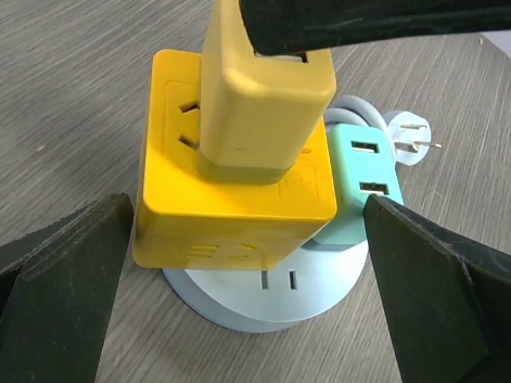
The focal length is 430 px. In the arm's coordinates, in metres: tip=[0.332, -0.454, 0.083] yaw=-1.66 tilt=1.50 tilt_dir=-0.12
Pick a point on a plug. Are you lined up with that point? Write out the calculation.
Plug: at (362, 164)
Where the gripper would land if it went straight down: (247, 207)
Error right in the image ~ 0.041 m
Error up in the image ~ 0.019 m
Image right, in the arm's axes = (cos(yaw), sin(yaw)) = (cos(-1.66), sin(-1.66)) = (-0.089, -0.996)
Image up, in the arm's axes = (-sin(yaw), cos(yaw)) = (0.996, -0.089)
Move = error right * image right + error up * image up = 0.041 * (-0.089, -0.996) + 0.019 * (0.996, -0.089) = (0.015, -0.043) m
New position = tip + move = (0.332, -0.454) + (0.015, -0.043) = (0.347, -0.497) m
Length of the move = sqrt(0.015**2 + (-0.043)**2) = 0.046 m
Lined up (within 0.02 m)? 0.046 >= 0.02, so no
